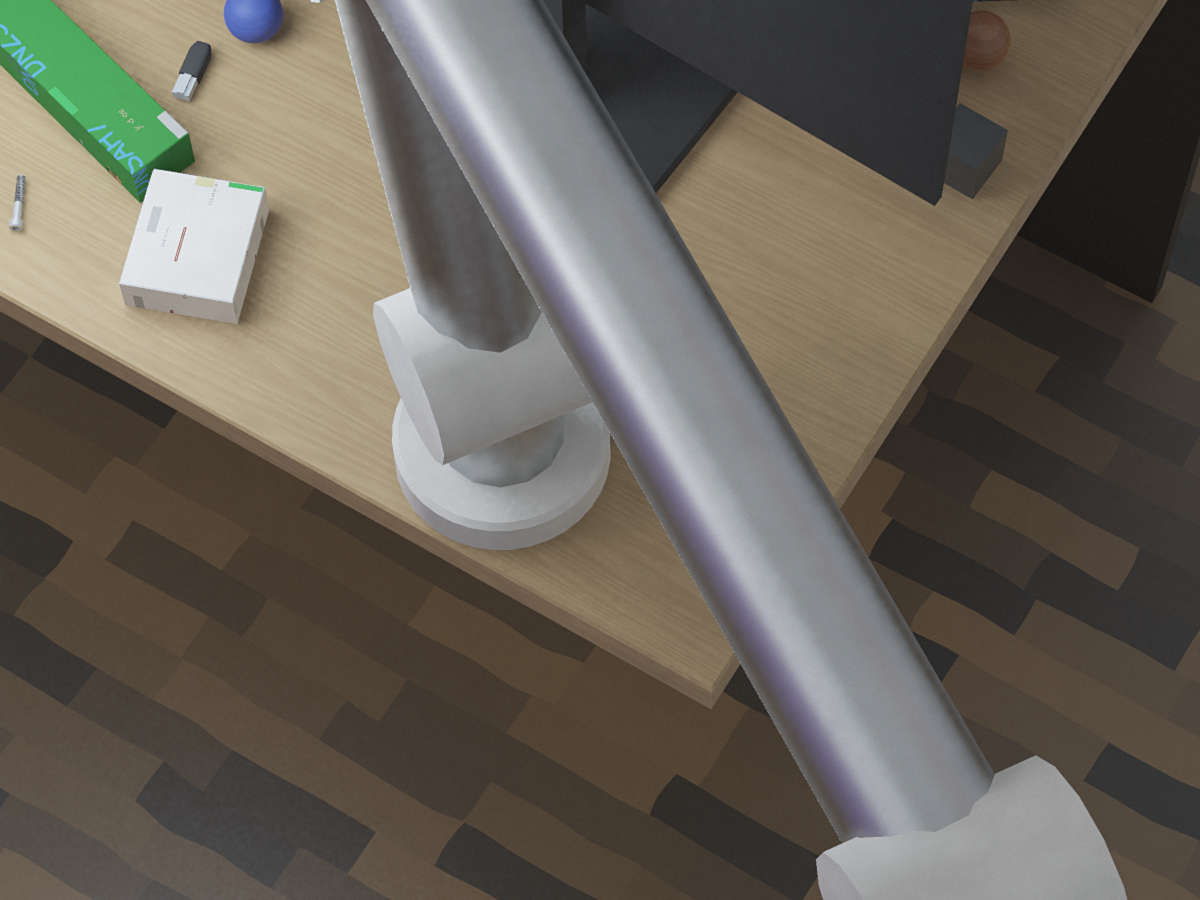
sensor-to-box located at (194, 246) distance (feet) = 7
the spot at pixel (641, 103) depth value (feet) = 7
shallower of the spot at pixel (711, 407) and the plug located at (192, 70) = spot at pixel (711, 407)
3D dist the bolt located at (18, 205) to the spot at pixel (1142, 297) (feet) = 4
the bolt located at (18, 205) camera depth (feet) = 7
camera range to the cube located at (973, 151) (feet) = 7
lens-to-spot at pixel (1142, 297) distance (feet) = 10
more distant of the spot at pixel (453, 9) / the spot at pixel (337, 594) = spot at pixel (337, 594)
